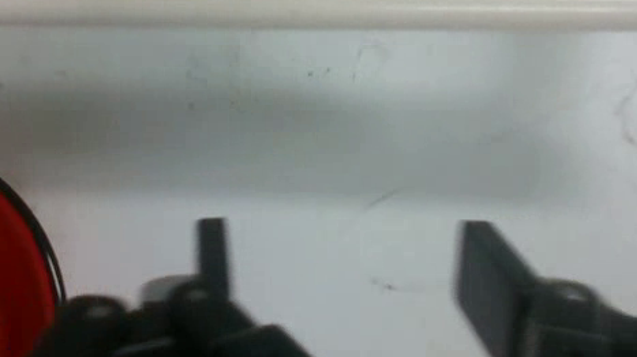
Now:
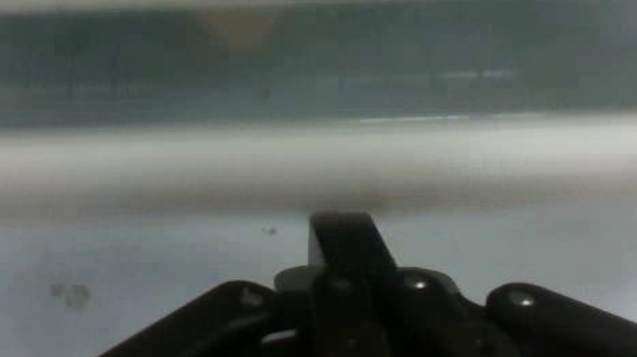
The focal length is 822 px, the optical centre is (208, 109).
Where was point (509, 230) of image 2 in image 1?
out of view
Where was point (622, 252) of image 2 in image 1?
out of view
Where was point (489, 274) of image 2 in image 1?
out of view
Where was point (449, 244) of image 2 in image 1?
out of view
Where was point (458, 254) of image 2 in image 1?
out of view
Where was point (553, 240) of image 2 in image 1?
out of view
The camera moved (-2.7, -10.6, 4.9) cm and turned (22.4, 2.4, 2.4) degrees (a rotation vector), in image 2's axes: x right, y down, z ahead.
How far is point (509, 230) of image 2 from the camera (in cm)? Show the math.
In image 1: out of view, so can't triangulate
Depth by eye: about 42.6 cm
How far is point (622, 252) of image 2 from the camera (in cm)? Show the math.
In image 1: out of view, so can't triangulate
Depth by eye: about 41.7 cm
